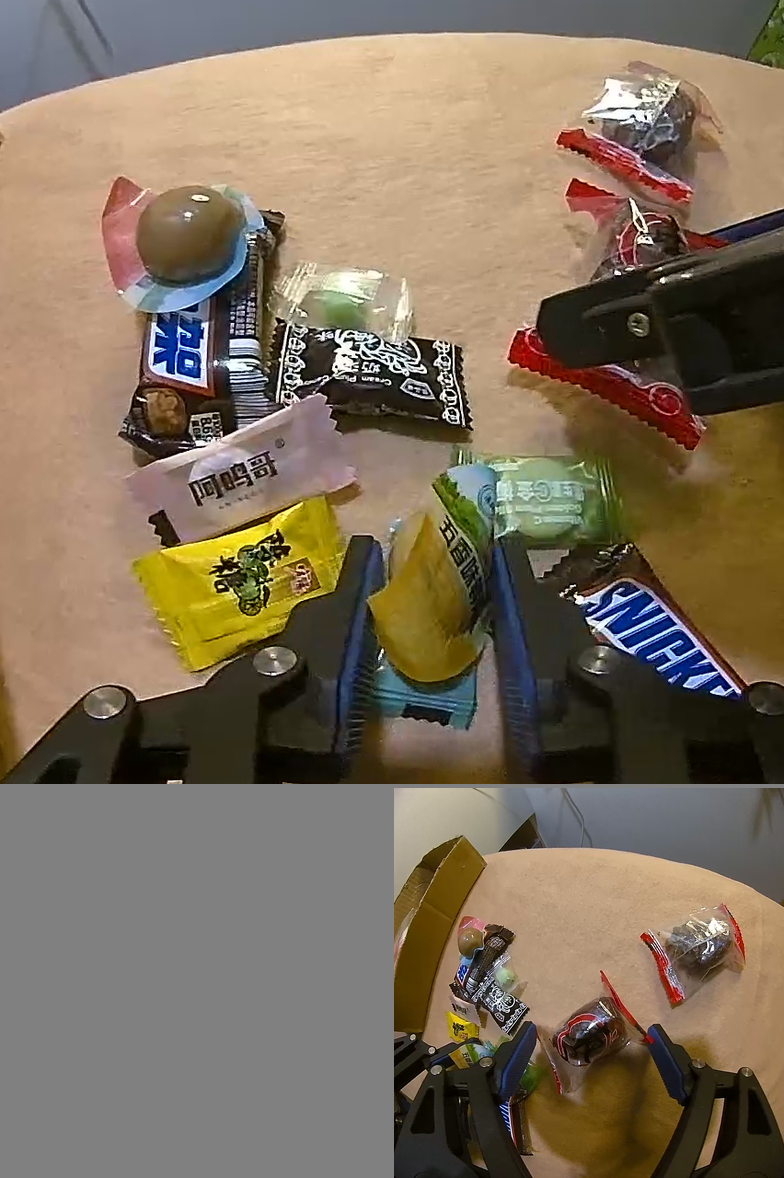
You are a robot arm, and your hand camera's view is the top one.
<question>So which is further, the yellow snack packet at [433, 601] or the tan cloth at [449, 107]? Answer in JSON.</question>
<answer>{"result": "tan cloth"}</answer>
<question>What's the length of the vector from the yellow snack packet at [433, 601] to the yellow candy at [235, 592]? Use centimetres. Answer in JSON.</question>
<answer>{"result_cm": 4}</answer>
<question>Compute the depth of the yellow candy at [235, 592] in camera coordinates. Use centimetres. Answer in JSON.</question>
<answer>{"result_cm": 11}</answer>
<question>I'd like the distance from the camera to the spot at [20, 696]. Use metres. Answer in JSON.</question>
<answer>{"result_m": 0.10}</answer>
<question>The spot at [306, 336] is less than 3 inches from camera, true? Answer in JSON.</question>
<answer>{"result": false}</answer>
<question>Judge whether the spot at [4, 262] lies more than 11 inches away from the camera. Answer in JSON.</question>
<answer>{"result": false}</answer>
